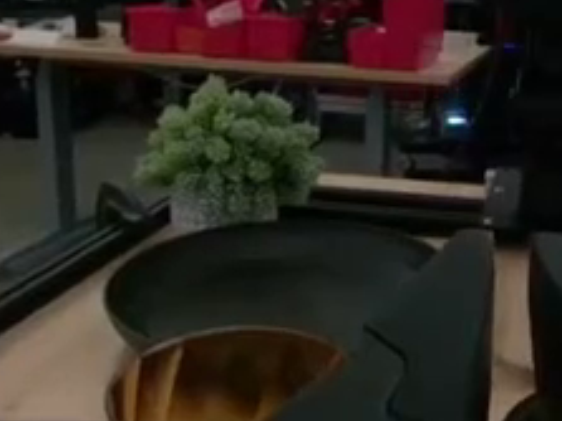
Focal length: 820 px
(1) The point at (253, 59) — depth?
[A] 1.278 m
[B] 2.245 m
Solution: B
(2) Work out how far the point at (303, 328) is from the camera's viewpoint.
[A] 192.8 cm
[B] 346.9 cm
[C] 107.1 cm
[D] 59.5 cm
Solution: D
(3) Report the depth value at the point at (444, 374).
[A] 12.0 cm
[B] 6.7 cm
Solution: B
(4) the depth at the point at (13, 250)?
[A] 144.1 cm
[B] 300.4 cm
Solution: B
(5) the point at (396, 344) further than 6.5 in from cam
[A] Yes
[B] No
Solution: B
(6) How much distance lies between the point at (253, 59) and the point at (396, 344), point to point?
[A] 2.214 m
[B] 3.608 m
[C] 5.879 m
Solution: A
